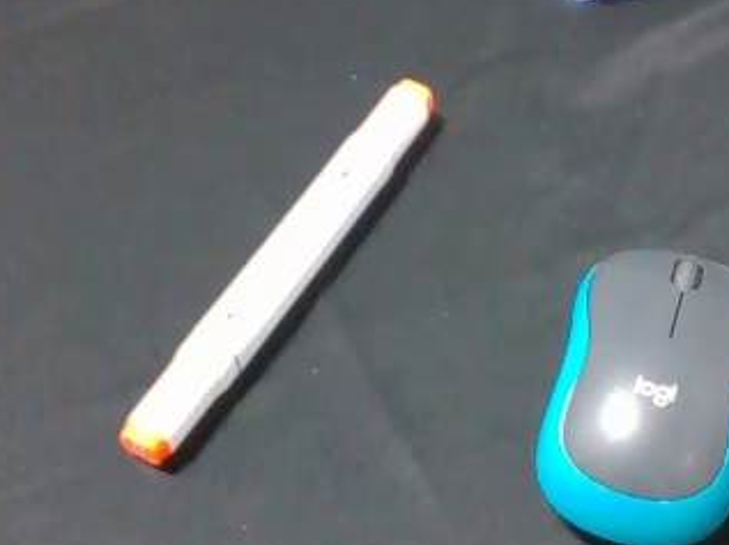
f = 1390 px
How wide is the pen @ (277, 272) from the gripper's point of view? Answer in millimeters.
19 mm.
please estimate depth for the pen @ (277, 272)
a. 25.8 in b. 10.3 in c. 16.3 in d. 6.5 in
c.
